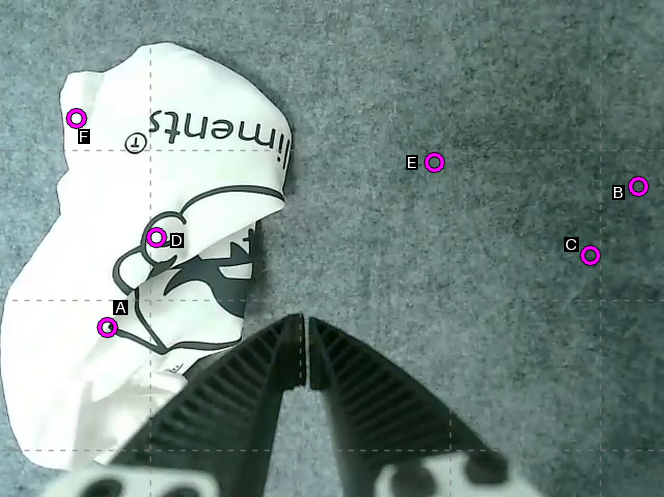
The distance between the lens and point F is 26.2 cm.
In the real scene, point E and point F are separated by 20.1 cm, point to point.
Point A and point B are 28.0 cm apart.
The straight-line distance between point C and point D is 22.6 cm.
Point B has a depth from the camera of 24.7 cm.
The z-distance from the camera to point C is 25.2 cm.
